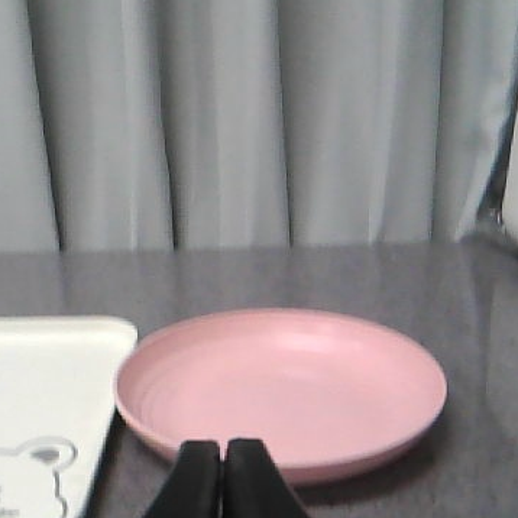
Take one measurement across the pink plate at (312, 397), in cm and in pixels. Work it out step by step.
Real span ≈ 18.7 cm
Edges: (116, 397), (444, 397)
Span in the image = 444 - 116 = 328 px
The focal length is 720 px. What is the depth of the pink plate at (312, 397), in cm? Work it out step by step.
Depth = focal length · real span / span in the image = 720 · 18.7 / 328 = 41.0 cm
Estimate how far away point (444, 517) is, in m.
0.347
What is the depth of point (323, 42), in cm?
73.0
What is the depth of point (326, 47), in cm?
73.1
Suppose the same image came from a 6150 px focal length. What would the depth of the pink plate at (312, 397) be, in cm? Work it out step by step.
Depth = focal length · real span / span in the image = 6150 · 18.7 / 328 = 350.6 cm
